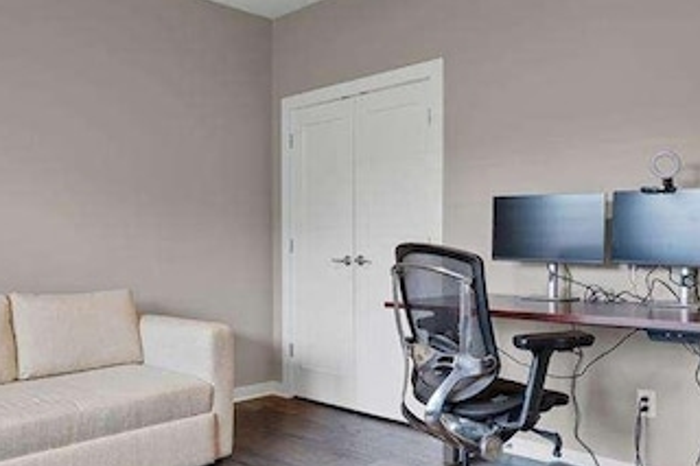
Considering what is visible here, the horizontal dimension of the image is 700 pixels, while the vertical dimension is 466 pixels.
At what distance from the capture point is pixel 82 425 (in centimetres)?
271

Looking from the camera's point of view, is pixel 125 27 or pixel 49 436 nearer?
pixel 49 436

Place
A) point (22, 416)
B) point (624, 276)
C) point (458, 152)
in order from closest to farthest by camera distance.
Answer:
point (22, 416), point (624, 276), point (458, 152)

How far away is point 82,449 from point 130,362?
0.85 metres

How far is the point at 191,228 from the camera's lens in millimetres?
4348

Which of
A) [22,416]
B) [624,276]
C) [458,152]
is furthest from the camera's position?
[458,152]

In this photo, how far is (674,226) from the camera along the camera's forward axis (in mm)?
2740

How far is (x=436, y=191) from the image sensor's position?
12.6ft

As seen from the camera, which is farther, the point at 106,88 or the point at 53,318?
the point at 106,88

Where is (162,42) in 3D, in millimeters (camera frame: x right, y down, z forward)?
(-1224, -1239, 4225)

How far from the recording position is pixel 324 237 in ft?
14.8

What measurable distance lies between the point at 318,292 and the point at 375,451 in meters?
1.36

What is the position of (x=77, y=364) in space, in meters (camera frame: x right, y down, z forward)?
(-1.42, 0.68, 3.30)

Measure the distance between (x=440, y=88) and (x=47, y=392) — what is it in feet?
8.65

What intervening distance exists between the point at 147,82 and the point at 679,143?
10.1 feet

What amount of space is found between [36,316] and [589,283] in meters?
2.78

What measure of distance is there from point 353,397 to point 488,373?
2178 millimetres

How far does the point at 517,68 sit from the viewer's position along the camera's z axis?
3478mm

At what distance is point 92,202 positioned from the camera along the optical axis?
3866 millimetres

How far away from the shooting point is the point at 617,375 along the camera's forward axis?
120 inches

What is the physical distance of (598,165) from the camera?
10.4ft

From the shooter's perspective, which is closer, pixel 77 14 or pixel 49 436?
pixel 49 436

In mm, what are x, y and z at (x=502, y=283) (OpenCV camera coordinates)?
(820, 275, 3504)
